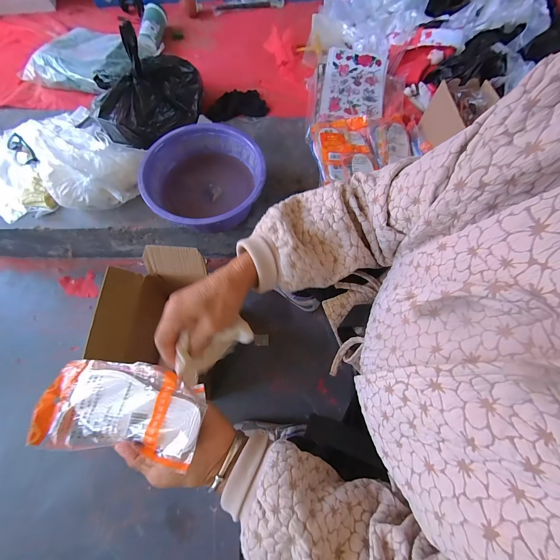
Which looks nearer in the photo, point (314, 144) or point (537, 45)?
point (314, 144)

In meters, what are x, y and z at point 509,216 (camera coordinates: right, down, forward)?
(0.144, -0.040, 0.164)

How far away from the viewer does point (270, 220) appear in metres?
0.294

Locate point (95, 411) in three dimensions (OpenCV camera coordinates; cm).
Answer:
(-19.6, 14.0, 27.8)

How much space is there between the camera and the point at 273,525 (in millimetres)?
217

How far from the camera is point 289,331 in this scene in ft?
2.565

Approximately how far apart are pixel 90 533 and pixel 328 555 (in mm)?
715

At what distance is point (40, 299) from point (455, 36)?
149.1cm

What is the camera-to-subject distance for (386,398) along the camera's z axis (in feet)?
0.678

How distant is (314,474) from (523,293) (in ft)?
0.821

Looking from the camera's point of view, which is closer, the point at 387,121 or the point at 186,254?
the point at 186,254

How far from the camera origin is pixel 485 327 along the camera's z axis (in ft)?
0.564

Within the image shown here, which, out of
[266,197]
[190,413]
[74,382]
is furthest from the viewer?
[266,197]

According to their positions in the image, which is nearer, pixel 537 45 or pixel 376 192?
pixel 376 192

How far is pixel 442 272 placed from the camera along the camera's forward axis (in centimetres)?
20.5

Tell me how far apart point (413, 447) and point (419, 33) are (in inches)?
45.84

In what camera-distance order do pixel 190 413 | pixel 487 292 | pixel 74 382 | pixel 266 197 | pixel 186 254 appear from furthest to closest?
1. pixel 266 197
2. pixel 186 254
3. pixel 74 382
4. pixel 190 413
5. pixel 487 292

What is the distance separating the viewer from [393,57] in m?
0.836

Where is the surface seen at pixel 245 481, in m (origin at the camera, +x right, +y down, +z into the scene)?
(-0.033, 0.191, 0.248)

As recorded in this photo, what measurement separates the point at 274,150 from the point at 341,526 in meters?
0.814

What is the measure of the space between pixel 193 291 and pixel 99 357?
41.0cm

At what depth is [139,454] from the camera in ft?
0.832

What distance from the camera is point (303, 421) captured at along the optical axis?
26.49 inches
